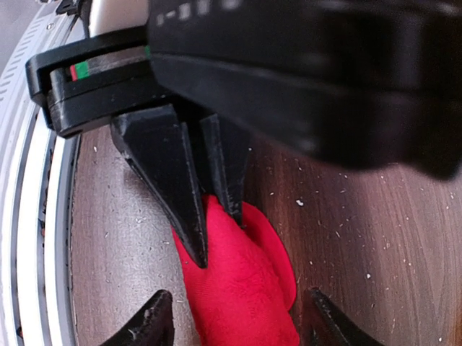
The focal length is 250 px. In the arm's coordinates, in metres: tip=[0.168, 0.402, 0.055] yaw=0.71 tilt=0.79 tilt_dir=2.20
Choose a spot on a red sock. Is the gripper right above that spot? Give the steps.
Red sock: pixel (241, 298)
Going straight down, the gripper lands at: (238, 302)
Error right in the picture ~ 0.001 m
Error up in the picture ~ 0.002 m
Picture right, in the arm's axes = (cos(yaw), sin(yaw)) = (cos(0.71), sin(0.71)) = (0.758, 0.652)
Picture up, in the arm's axes = (-sin(yaw), cos(yaw)) = (-0.652, 0.758)
Move = error right * picture right + error up * picture up = 0.001 * (0.758, 0.652) + 0.002 * (-0.652, 0.758) = (-0.001, 0.002) m
New position = tip + move = (0.168, 0.402) + (-0.001, 0.002) = (0.167, 0.404) m
Distance to move = sqrt((-0.001)**2 + 0.002**2) = 0.002 m
Lined up (within 0.02 m)? 0.002 < 0.02, so yes
